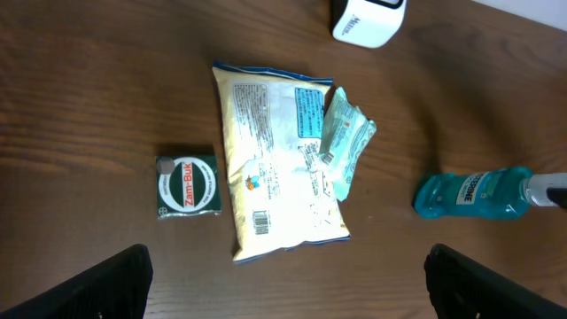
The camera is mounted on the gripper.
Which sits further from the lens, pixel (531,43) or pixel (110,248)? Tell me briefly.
Of pixel (110,248) and pixel (531,43), the one farther from the camera is pixel (531,43).
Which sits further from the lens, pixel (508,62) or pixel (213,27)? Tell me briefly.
Of pixel (213,27) and pixel (508,62), the one farther from the camera is pixel (508,62).
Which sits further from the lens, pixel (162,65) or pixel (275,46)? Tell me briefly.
Of pixel (275,46) and pixel (162,65), the one farther from the camera is pixel (275,46).
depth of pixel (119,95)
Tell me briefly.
From the viewpoint of this photo, pixel (119,95) is 30.7cm away.
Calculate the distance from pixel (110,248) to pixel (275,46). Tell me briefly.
Straight-line distance, pixel (110,248) to pixel (275,46): 30.5cm.
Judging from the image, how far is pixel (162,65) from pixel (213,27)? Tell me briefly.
The distance from pixel (162,65) to pixel (213,27) is 8.1cm.
